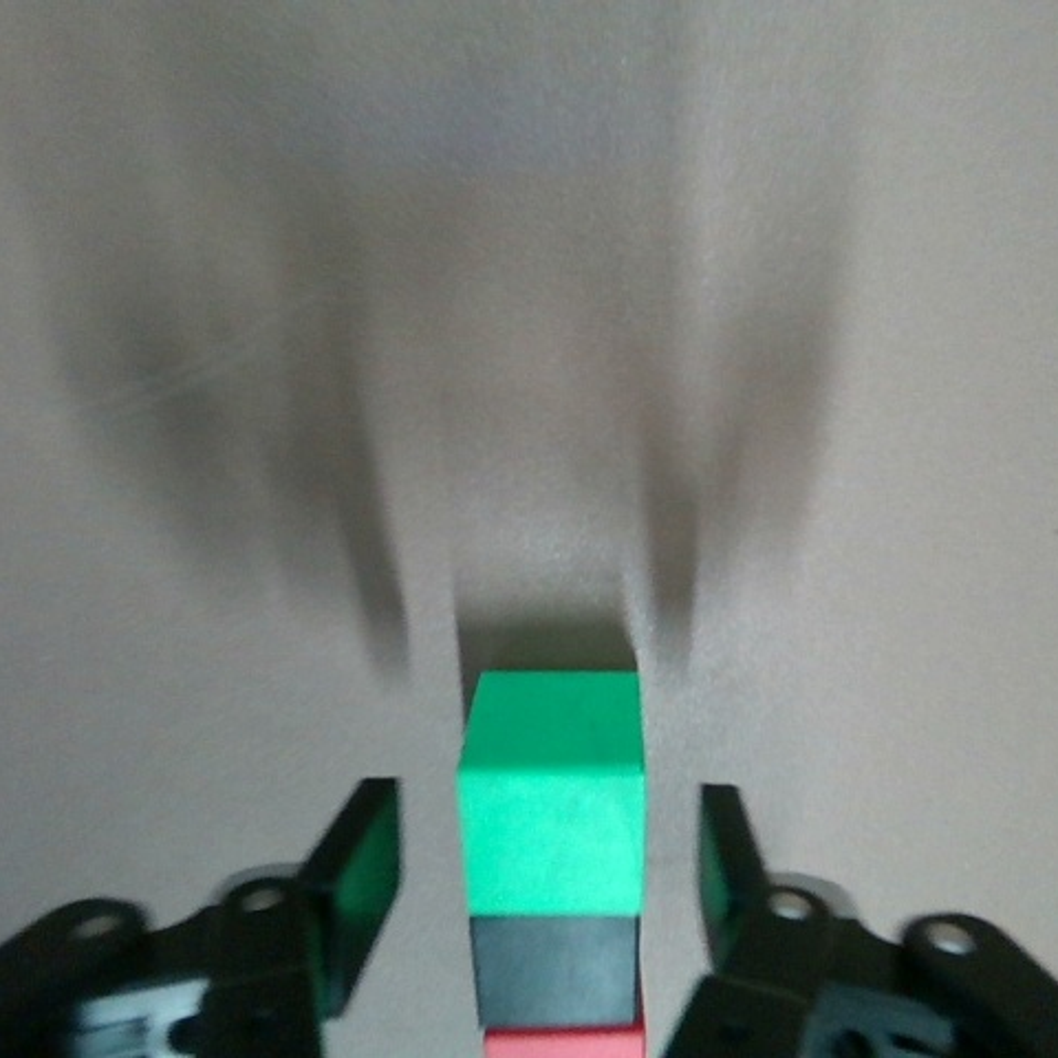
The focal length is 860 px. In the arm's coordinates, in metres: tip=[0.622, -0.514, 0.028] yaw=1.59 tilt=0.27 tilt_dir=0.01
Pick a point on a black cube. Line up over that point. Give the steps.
Black cube: pixel (549, 970)
Going straight down, the gripper lands at: (548, 861)
Offset right in the image ≈ 0.000 m
Offset up in the image ≈ -0.015 m
Image right, in the arm's axes = (cos(yaw), sin(yaw)) = (cos(1.59), sin(1.59)) = (-0.019, 1.000)
Image up, in the arm's axes = (-sin(yaw), cos(yaw)) = (-1.000, -0.019)
Move = offset right · image right + offset up · image up = 0.000 · (-0.019, 1.000) + (-0.015) · (-1.000, -0.019) = (0.015, 0.000) m
Target = tip + move = (0.622, -0.514) + (0.015, 0.000) = (0.637, -0.514) m
Distance to move = √(0.015² + 0.000²) = 0.015 m
Lined up already (within 0.02 m)? 0.015 < 0.02, so yes
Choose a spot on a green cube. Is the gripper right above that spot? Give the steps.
Green cube: pixel (549, 790)
Going straight down, the gripper lands at: (548, 861)
Offset right in the image ≈ 0.001 m
Offset up in the image ≈ 0.025 m
Image right, in the arm's axes = (cos(yaw), sin(yaw)) = (cos(1.59), sin(1.59)) = (-0.019, 1.000)
Image up, in the arm's axes = (-sin(yaw), cos(yaw)) = (-1.000, -0.019)
Move = offset right · image right + offset up · image up = 0.001 · (-0.019, 1.000) + 0.025 · (-1.000, -0.019) = (-0.025, 0.001) m
Target = tip + move = (0.622, -0.514) + (-0.025, 0.001) = (0.597, -0.513) m
Distance to move = √((-0.025)² + 0.001²) = 0.025 m
Lined up (within 0.02 m)? 0.025 ≥ 0.02, so no
